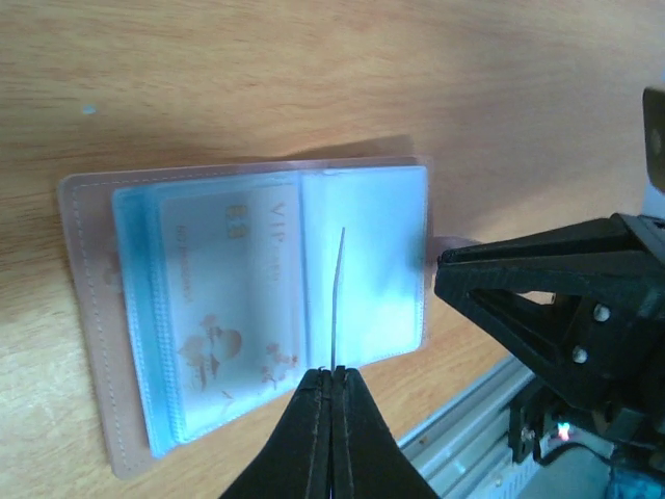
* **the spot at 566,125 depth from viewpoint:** 13.4 inches.
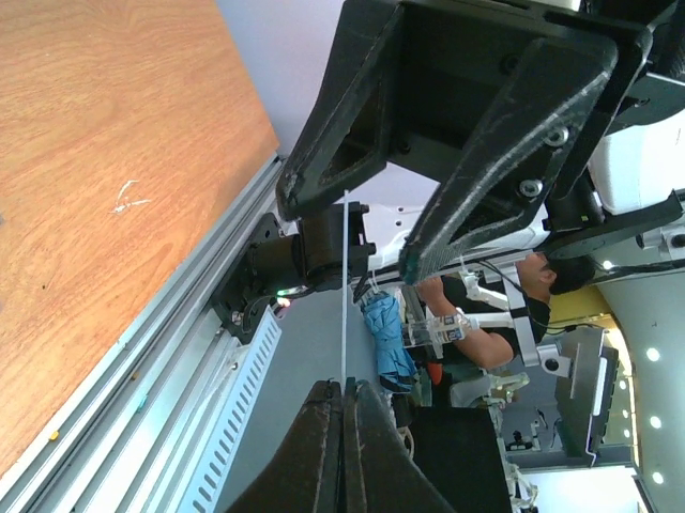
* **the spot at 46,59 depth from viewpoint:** 12.2 inches.
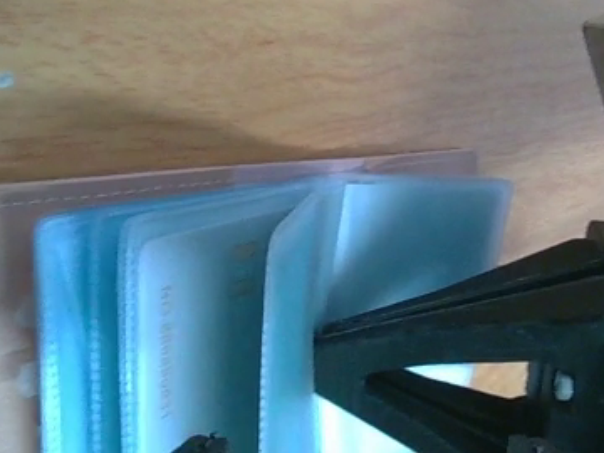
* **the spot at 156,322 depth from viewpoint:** 5.0 inches.
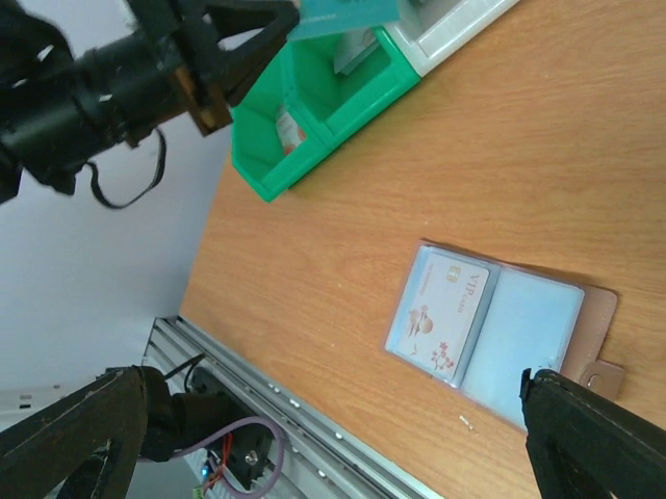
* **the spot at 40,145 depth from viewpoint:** 9.7 inches.
